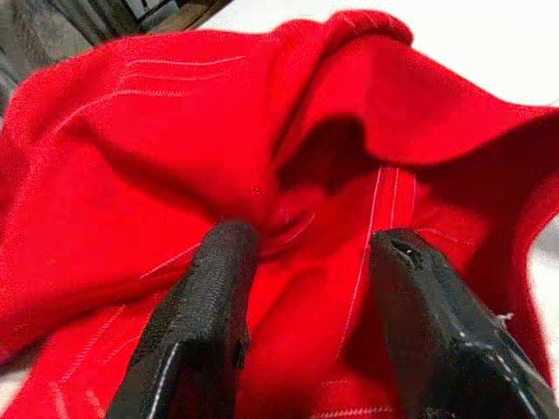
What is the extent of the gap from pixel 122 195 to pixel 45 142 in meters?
0.037

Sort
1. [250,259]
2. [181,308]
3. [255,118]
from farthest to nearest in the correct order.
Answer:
[255,118], [250,259], [181,308]

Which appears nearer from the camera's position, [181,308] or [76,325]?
[181,308]

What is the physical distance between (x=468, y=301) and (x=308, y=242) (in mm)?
69

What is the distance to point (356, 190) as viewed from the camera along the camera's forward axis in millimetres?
127

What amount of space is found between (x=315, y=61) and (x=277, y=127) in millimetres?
25

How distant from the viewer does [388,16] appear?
0.419ft

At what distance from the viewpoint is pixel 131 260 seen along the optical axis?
11.4cm

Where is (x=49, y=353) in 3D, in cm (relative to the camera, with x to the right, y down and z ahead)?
(-8.1, 5.1, 12.2)

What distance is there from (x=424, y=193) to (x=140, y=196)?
0.334ft

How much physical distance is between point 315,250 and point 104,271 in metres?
0.071

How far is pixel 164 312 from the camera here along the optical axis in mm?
64

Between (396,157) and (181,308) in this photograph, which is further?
(396,157)

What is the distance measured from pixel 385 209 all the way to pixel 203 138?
0.210 ft

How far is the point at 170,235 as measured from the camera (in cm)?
11.8

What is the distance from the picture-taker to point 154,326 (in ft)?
0.205

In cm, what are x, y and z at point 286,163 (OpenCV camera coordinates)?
(0.1, -1.5, 11.8)

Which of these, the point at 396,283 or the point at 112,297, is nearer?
the point at 396,283

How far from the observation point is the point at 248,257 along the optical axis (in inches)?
3.33

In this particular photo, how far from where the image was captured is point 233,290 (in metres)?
0.070

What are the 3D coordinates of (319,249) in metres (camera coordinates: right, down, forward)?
(0.013, 0.015, 0.126)

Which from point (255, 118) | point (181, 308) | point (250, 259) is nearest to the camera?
point (181, 308)

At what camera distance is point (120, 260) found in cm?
11.4
